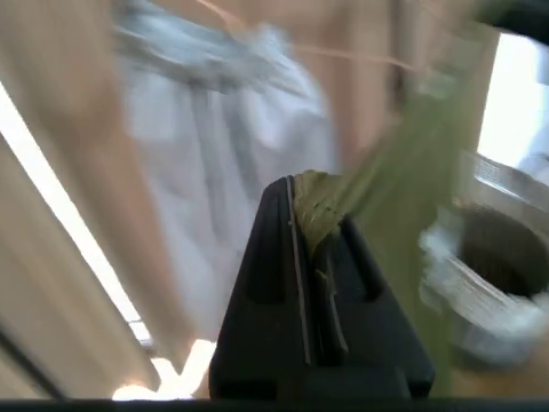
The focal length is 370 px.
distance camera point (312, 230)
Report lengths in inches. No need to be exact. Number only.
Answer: 4
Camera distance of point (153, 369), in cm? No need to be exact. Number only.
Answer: 107
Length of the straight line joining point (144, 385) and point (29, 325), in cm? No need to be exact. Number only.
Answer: 40
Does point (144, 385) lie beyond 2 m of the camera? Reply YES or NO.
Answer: NO
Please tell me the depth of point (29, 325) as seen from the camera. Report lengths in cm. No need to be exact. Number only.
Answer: 84
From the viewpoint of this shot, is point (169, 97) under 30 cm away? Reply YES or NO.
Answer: NO
